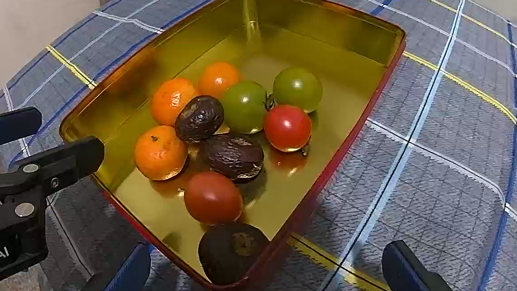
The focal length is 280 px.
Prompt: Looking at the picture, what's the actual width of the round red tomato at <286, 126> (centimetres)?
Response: I'd say 3.1 cm.

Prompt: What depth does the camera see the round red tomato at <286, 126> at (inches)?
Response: Estimated at 6.8 in.

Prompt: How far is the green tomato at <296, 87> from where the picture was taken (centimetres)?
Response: Its depth is about 18.6 cm.

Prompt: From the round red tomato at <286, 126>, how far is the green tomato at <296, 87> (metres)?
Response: I get 0.033 m.

